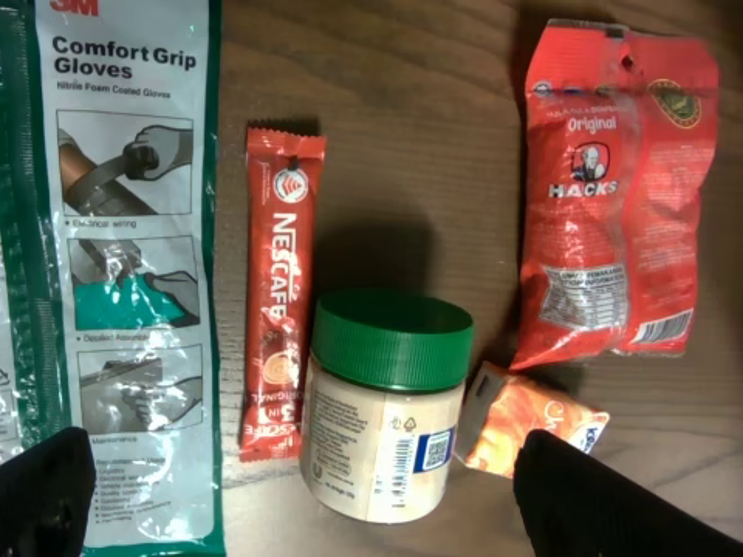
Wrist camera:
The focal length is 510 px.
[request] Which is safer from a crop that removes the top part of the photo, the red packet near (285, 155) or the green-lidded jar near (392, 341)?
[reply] the green-lidded jar
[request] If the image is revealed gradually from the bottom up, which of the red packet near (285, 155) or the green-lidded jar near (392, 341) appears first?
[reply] the green-lidded jar
